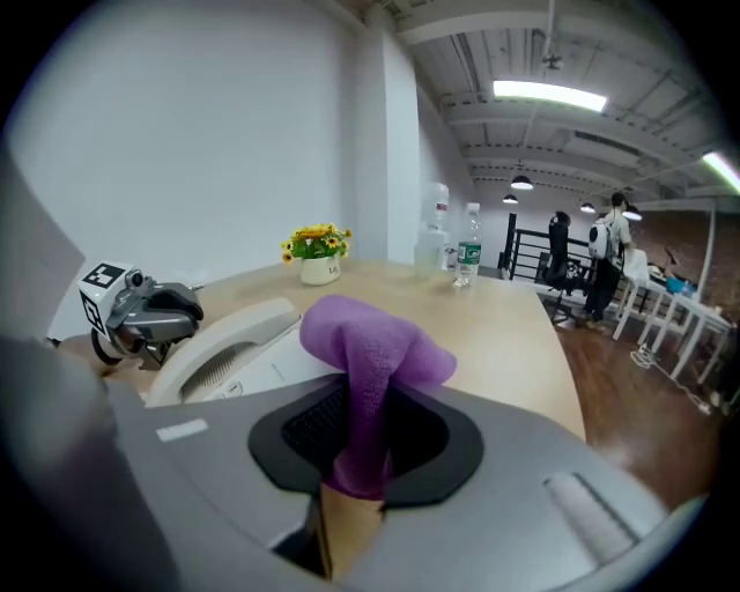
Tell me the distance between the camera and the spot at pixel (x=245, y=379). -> 12.5 centimetres
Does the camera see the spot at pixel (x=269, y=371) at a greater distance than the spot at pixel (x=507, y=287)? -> no
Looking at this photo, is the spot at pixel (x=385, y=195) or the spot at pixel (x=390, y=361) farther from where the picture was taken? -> the spot at pixel (x=385, y=195)
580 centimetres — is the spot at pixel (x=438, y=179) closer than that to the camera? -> yes
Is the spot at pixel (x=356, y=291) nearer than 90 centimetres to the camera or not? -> yes
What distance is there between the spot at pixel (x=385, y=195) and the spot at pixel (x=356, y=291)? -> 83.2 centimetres
